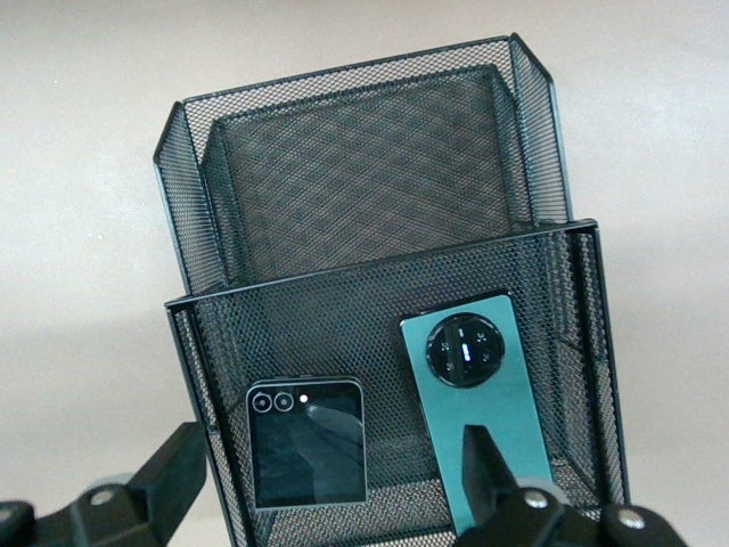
Euclidean distance to the small black phone at x=304, y=421 from fingertips: 11.6 cm.
